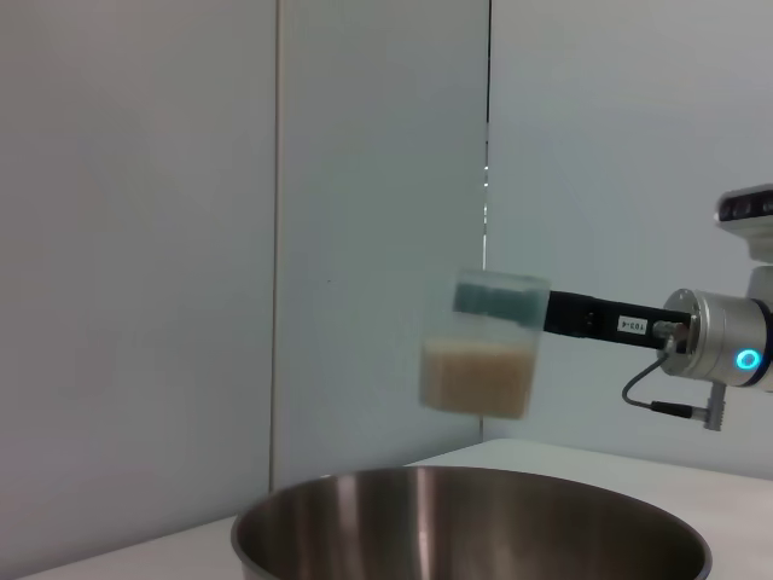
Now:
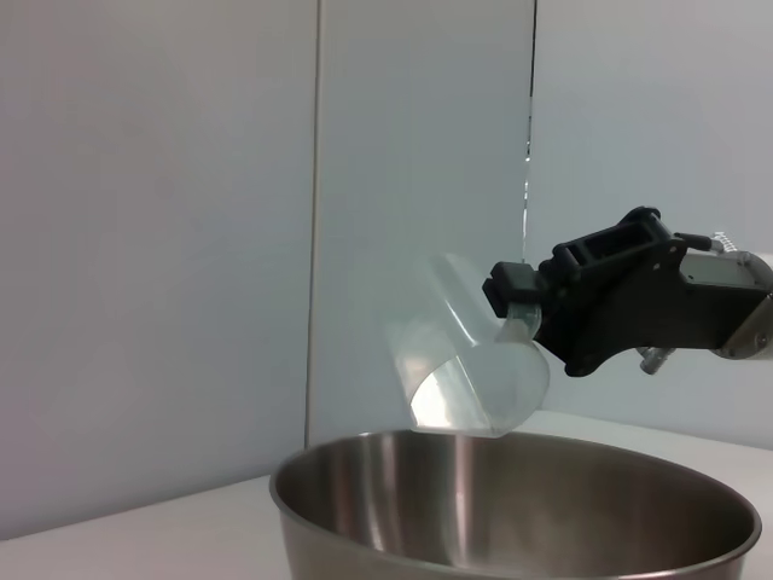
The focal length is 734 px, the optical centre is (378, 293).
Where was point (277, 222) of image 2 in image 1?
[237, 259]
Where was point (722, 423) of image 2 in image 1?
[680, 442]
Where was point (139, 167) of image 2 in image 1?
[96, 210]
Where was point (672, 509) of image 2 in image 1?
[628, 542]
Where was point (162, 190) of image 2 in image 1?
[119, 232]
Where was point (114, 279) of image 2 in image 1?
[71, 323]
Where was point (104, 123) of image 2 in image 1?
[59, 168]
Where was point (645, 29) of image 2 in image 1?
[594, 60]
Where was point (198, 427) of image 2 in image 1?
[160, 468]
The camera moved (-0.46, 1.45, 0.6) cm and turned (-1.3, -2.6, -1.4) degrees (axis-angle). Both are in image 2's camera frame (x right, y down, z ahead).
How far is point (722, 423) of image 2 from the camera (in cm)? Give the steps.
Match in image 1: (680, 442)
Lens distortion: small
Corrected for the turn = (680, 442) rotated by (1.3, 2.6, 1.4) degrees = (715, 435)
Disparity in y = 435 − 423 = 12 px
Pixels from centre = 435 − 293 = 142 px
Depth = (focal length × move down − pixels from centre × move ahead) ÷ disparity = (734 × 1.45 − 142 × 0.6) ÷ 12 = (1064.3 − 85.2) ÷ 12 = 979.1 ÷ 12 = 81.6 cm
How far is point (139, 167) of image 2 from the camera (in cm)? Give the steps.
Match in image 1: (96, 210)
Lens distortion: small
Corrected for the turn = (96, 210) rotated by (1.3, 2.6, 1.4) degrees = (135, 188)
Disparity in y = 188 − 167 = 21 px
Pixels from centre = 188 − 293 = -105 px
Depth = (focal length × move down − pixels from centre × move ahead) ÷ disparity = (734 × 1.45 − (-105) × 0.6) ÷ 21 = (1064.3 − (-63)) ÷ 21 = 1127.3 ÷ 21 = 53.7 cm
